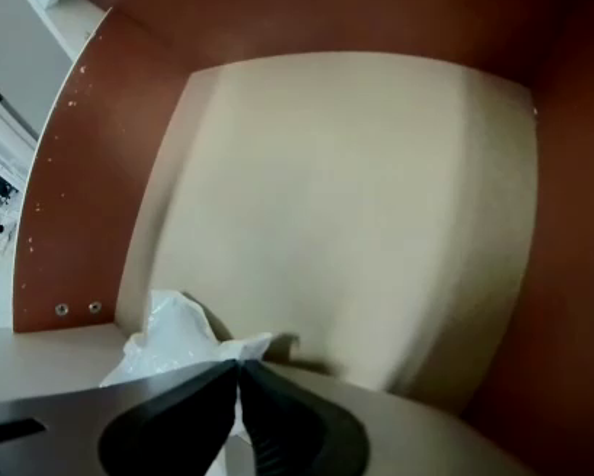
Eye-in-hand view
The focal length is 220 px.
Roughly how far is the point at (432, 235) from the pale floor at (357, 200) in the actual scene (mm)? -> 41 mm
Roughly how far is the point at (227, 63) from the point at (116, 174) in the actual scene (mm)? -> 137 mm
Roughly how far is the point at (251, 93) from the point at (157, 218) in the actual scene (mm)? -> 125 mm
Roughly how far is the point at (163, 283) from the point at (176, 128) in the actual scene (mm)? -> 138 mm
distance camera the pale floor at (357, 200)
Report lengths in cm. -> 11.8 cm
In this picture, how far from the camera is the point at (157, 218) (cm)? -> 15.8 cm
